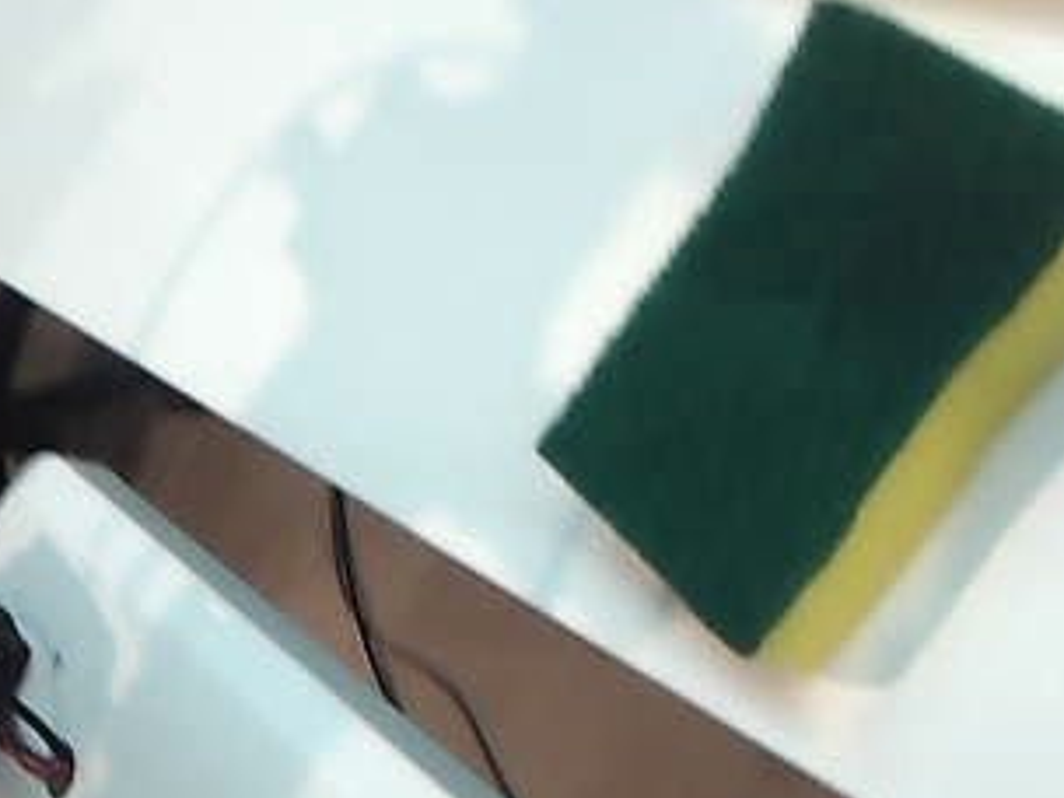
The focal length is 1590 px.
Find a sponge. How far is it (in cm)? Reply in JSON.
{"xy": [915, 236], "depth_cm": 26.9}
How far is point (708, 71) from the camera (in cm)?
34.4
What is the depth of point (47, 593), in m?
0.54
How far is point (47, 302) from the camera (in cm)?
56.8
